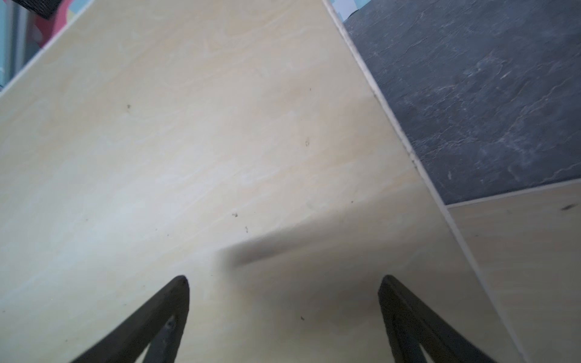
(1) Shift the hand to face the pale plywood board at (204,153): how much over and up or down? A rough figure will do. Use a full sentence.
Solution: Aiming the tool tip at the pale plywood board at (204,153) without moving forward requires 0.04 m to the left and 0.05 m up.
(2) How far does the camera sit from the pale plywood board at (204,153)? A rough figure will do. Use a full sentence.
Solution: The pale plywood board at (204,153) has a depth from the camera of 0.11 m.
